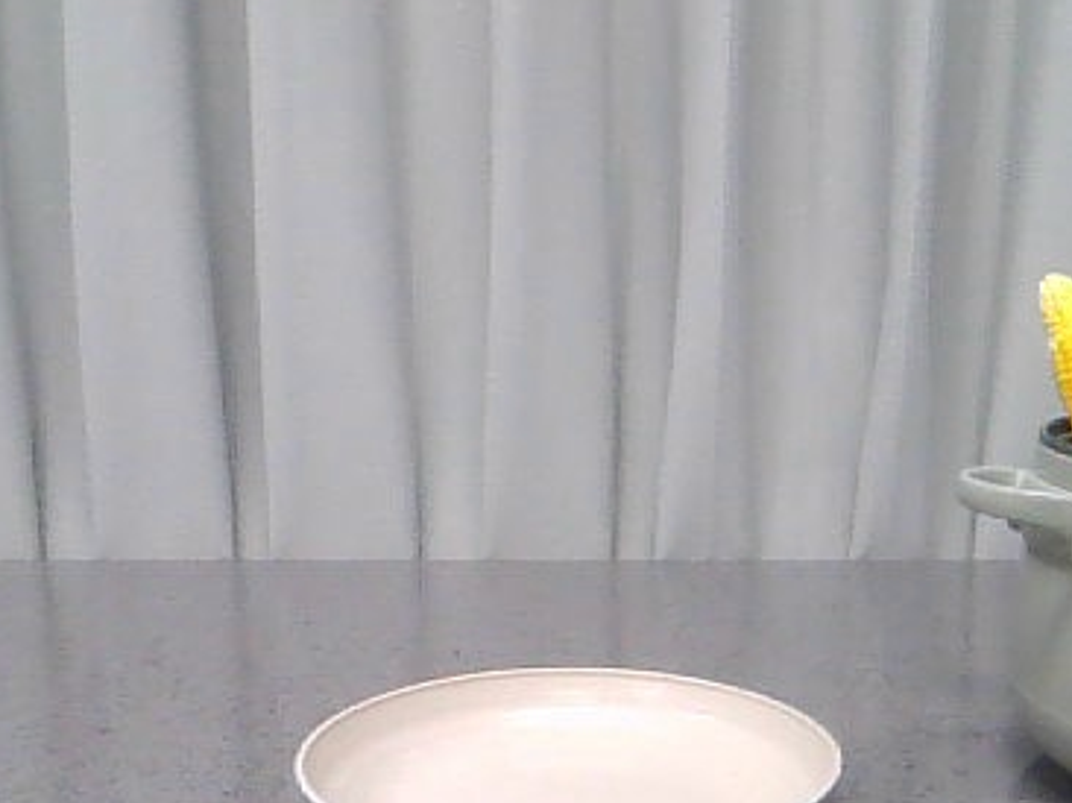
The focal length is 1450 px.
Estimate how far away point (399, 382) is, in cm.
94.0
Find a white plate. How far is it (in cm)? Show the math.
Position in the image: (502, 783)
Edges: (300, 785), (833, 785)
Size in the image = 833 - 300 = 533 px
Actual size ≈ 18.9 cm
Depth = focal length · actual size / size in the image = 1450 · 18.9 / 533 = 51.4 cm
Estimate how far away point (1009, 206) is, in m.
0.936
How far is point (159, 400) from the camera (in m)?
0.927
